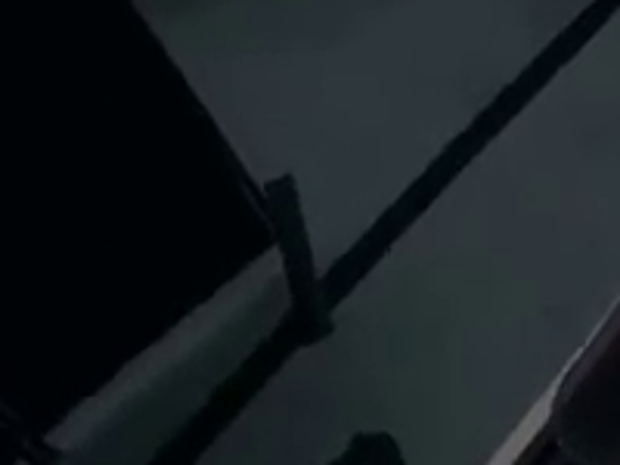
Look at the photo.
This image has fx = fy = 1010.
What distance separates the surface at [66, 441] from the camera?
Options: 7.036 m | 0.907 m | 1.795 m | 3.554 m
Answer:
1.795 m
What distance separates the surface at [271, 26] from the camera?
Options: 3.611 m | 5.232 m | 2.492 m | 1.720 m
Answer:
2.492 m
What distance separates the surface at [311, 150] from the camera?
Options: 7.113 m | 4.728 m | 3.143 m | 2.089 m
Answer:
2.089 m
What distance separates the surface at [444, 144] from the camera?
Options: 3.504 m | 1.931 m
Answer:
1.931 m
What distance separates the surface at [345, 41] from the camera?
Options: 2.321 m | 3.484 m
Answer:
2.321 m
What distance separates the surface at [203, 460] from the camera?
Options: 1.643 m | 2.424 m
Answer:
1.643 m
